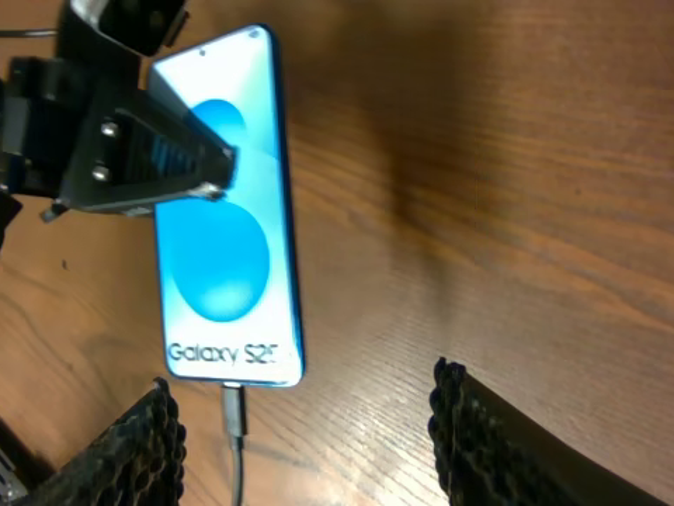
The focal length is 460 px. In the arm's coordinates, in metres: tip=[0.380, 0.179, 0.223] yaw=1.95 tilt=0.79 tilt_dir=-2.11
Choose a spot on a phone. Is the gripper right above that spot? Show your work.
Phone: pixel (233, 339)
Going straight down, the gripper lands at: (481, 360)
Gap right in the picture ~ -0.078 m
Gap up in the picture ~ 0.014 m
Picture right, in the arm's axes = (cos(yaw), sin(yaw)) = (cos(1.95), sin(1.95)) = (-0.370, 0.929)
Picture up, in the arm's axes = (-sin(yaw), cos(yaw)) = (-0.929, -0.370)
Move = gap right * picture right + gap up * picture up = -0.078 * (-0.370, 0.929) + 0.014 * (-0.929, -0.370) = (0.016, -0.078) m
New position = tip + move = (0.380, 0.179) + (0.016, -0.078) = (0.396, 0.101) m
Distance to move = sqrt(0.016**2 + (-0.078)**2) = 0.080 m
Lined up (within 0.02 m)? 0.080 >= 0.02, so no
